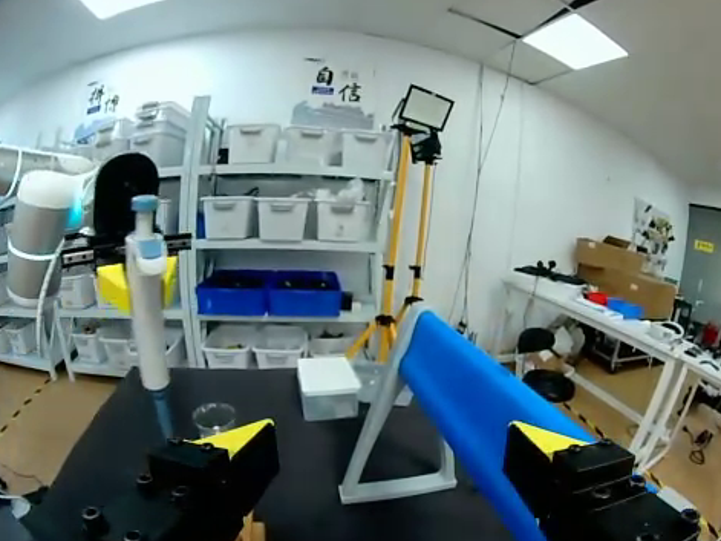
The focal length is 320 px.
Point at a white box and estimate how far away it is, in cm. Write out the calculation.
Pixel: (328, 379)
Edge pixels: (300, 390), (361, 386)
Size in pixels = sqrt((361 - 300)^2 + (390 - 386)^2) = 61 px
Real size ≈ 10.7 cm
Depth = focal length * real size / size in pixels = 320 * 10.7 / 61 = 56.1 cm
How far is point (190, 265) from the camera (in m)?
1.55
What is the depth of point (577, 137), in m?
2.60
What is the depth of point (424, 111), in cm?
144.8
